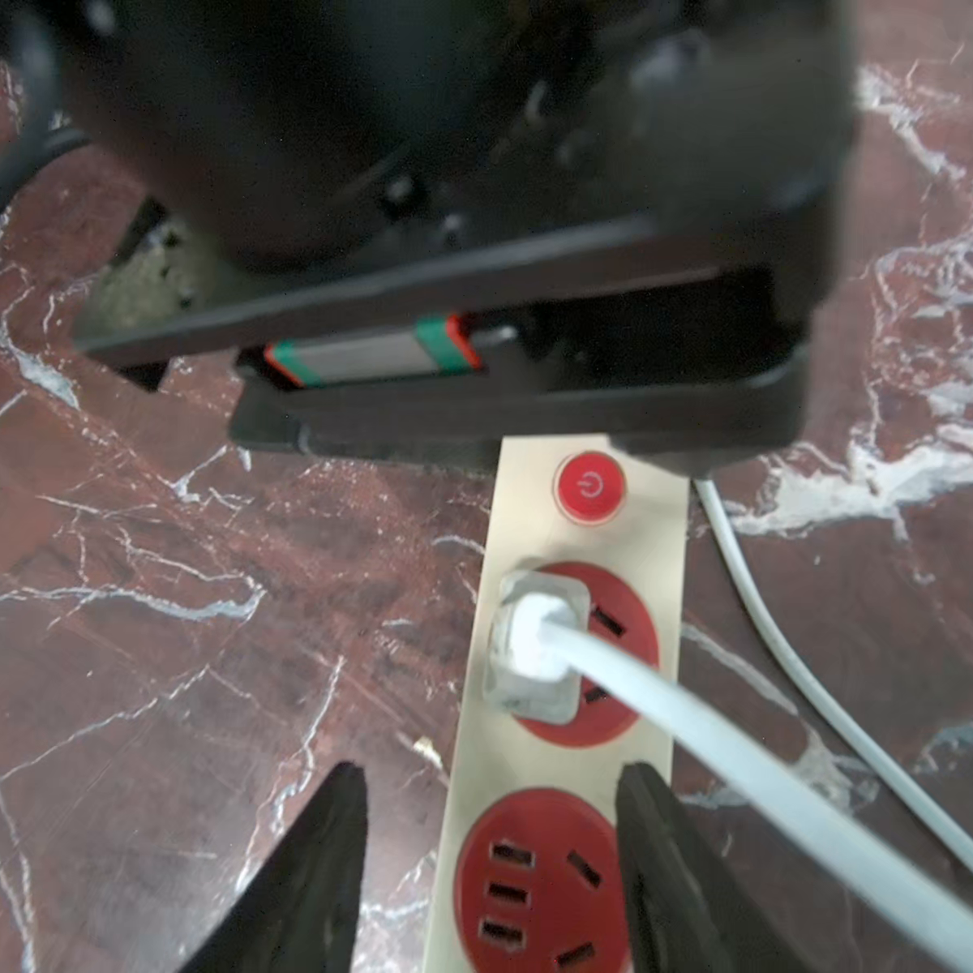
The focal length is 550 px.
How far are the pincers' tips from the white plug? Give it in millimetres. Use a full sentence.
Measured at the fingertips, my distance to the white plug is 20 mm.
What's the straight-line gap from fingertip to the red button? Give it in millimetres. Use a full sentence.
The distance separating the red button from the fingertips is 67 mm.
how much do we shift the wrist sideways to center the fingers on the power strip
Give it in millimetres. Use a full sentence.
Measured sideways from the fingers, the position of the power strip is 18 mm to the right.
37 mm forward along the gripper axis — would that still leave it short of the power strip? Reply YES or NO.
YES.
